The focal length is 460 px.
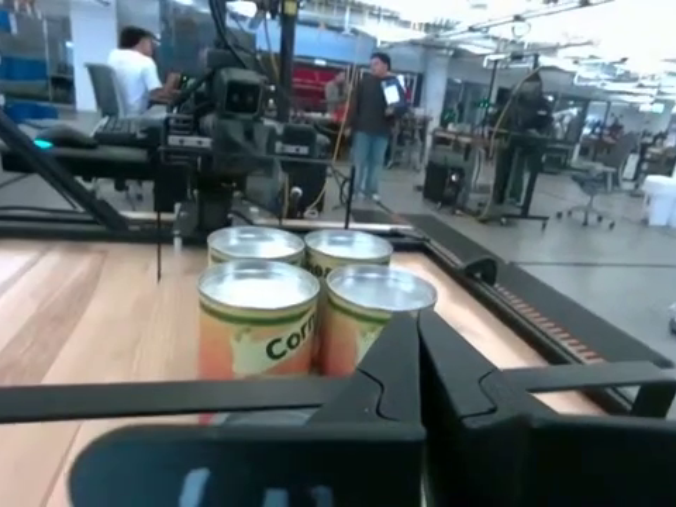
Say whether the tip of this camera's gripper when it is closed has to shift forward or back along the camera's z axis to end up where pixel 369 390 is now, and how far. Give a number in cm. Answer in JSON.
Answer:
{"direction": "back", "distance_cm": 4.2}

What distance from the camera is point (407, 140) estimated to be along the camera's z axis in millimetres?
5523

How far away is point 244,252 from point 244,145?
0.882ft

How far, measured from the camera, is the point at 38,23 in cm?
451.5

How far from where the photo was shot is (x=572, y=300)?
3104 mm

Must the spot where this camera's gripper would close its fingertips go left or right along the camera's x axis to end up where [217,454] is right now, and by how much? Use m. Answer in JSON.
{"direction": "left", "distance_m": 0.025}

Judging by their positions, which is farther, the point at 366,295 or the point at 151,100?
the point at 151,100

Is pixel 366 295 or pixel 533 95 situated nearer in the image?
pixel 366 295

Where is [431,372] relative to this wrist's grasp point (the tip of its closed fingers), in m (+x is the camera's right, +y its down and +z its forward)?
(0.001, 0.001, -0.029)

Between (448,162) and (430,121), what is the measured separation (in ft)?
1.791

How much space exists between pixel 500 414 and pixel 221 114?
562 mm

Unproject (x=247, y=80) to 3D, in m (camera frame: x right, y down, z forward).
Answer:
(-0.109, -0.209, 0.561)

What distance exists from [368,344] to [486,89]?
553.5 centimetres

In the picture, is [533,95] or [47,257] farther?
[533,95]

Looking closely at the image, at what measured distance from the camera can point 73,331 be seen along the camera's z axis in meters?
0.458

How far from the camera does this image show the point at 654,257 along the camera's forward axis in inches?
169.04

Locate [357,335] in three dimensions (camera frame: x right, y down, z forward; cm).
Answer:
(1.1, 4.7, 26.0)

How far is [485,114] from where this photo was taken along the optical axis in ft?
16.799

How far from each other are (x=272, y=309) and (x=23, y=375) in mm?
277

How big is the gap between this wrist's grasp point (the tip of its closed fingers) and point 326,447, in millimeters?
75

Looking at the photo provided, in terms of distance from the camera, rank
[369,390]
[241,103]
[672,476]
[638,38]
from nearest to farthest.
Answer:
[672,476]
[369,390]
[241,103]
[638,38]

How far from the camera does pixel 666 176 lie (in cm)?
484.8

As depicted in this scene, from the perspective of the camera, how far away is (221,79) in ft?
1.855

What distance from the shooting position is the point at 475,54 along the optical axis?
511.4 cm

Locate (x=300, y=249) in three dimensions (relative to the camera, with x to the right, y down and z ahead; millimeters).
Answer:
(-26, -2, 321)

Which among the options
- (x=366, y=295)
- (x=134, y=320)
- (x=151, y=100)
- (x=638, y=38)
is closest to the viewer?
(x=366, y=295)

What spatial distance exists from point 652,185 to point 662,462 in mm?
5964
